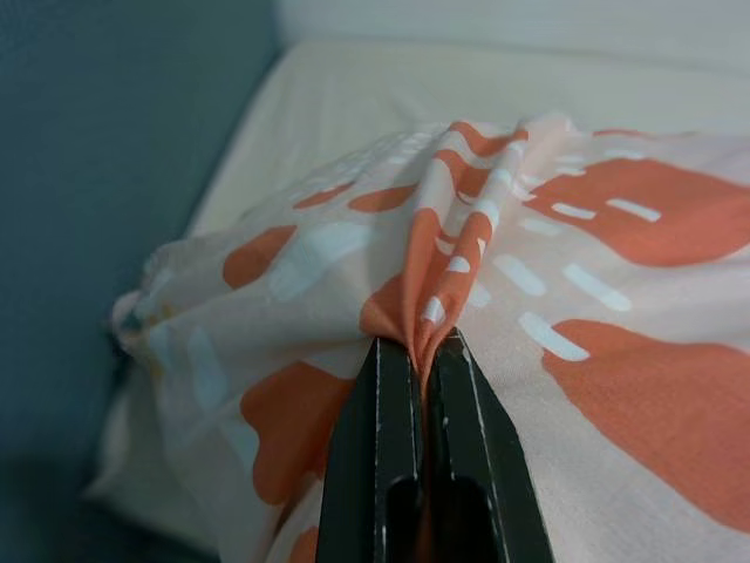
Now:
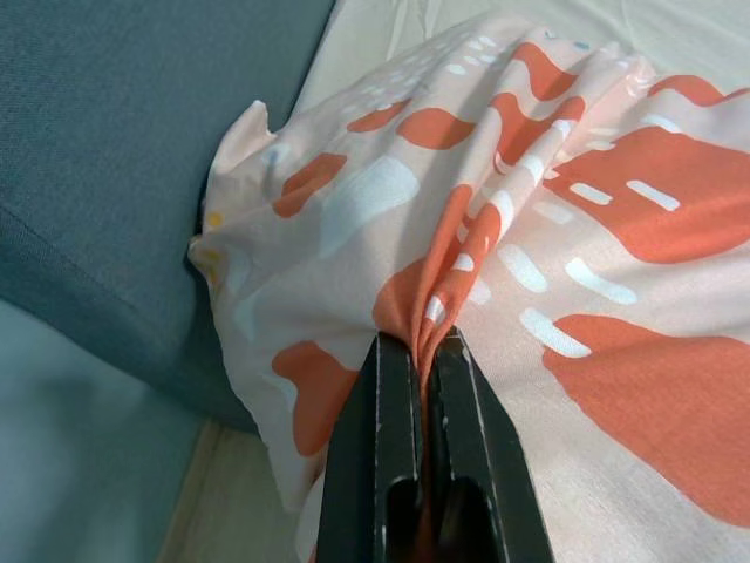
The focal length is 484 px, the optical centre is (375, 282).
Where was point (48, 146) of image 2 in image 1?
out of view
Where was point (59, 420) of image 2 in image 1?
out of view
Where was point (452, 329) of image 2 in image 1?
moved
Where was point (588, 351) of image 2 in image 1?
moved
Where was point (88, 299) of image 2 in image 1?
out of view
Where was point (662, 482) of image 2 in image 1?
moved
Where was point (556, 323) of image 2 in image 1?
moved
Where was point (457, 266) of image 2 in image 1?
moved
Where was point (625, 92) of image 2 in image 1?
hidden
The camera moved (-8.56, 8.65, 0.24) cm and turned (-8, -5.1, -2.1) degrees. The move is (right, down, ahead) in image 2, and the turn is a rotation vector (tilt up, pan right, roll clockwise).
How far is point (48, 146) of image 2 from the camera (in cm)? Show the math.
In image 1: out of view, so can't triangulate
Depth by eye ≈ 22.0 cm
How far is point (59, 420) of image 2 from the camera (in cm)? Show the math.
In image 1: out of view, so can't triangulate
Depth by eye ≈ 36.9 cm
